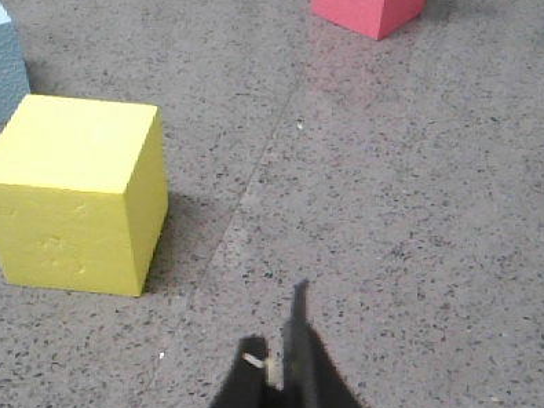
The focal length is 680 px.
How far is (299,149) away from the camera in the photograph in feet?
1.257

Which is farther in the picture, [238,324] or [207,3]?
[207,3]

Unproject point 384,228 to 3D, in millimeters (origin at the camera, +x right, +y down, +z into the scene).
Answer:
(56, 12, 339)

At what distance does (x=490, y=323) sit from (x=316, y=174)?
0.121m

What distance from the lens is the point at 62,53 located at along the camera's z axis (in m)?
0.450

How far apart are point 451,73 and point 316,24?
10.6cm

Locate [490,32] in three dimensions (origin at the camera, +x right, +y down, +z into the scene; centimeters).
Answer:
(15.8, -12.4, 49.2)

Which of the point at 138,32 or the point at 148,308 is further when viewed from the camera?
the point at 138,32

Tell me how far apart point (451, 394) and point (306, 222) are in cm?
10.9

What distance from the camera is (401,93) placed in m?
0.430

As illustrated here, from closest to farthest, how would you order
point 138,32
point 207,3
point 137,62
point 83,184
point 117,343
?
point 83,184 < point 117,343 < point 137,62 < point 138,32 < point 207,3

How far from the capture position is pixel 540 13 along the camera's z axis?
0.518 meters

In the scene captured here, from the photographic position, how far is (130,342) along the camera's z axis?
0.283 m

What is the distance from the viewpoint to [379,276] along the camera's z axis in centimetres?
31.5

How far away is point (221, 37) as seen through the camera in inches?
18.58

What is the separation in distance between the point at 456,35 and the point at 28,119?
1.043 feet

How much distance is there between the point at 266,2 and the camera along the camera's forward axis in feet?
1.684

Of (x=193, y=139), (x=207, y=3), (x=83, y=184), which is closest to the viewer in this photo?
(x=83, y=184)

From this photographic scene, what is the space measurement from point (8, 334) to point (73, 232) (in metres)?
0.052

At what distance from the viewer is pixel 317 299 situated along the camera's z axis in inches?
11.95

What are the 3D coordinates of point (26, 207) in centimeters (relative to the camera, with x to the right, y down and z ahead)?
(-9.7, 0.1, 26.9)

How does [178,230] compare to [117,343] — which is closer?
[117,343]

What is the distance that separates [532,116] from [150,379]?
28.1cm
